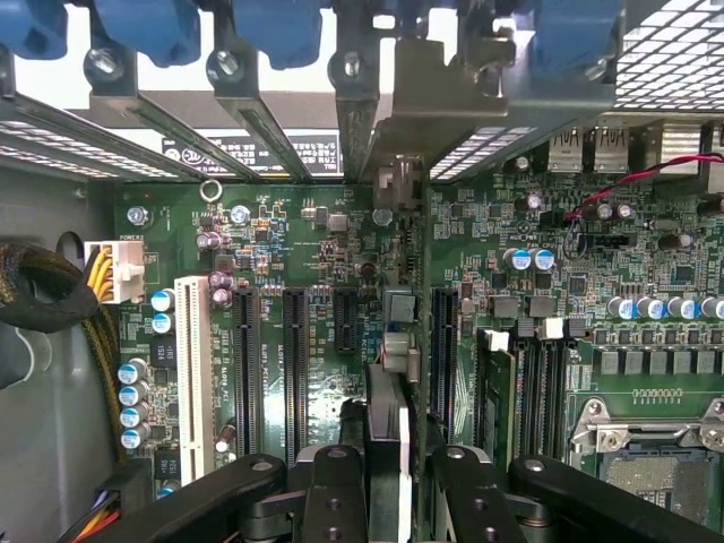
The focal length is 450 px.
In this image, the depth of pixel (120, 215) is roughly 18.1 cm.
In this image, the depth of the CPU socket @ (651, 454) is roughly 19.2 cm.
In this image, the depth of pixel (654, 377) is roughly 19.1 cm.
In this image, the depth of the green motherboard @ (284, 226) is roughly 18.3 cm.
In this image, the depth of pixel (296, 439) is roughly 18.8 cm.
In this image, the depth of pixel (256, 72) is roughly 7.3 cm.
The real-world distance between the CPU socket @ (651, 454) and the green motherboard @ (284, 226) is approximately 18.6 cm.
